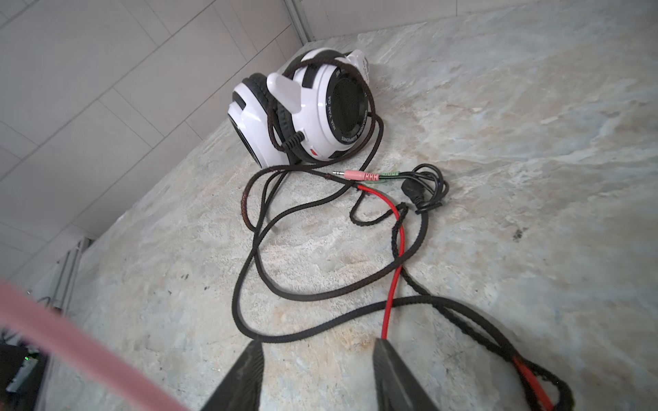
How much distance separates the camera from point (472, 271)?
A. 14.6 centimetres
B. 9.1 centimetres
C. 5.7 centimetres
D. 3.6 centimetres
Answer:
A
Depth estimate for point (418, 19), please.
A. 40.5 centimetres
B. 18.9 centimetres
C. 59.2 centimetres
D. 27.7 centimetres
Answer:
A
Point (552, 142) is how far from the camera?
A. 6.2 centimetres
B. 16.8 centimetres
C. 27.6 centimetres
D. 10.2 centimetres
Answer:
B
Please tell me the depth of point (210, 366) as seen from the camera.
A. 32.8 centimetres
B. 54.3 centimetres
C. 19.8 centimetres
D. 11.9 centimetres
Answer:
C
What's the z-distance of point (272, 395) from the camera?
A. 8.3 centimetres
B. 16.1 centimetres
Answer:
B
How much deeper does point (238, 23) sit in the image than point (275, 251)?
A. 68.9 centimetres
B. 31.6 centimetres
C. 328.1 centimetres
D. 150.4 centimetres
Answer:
B
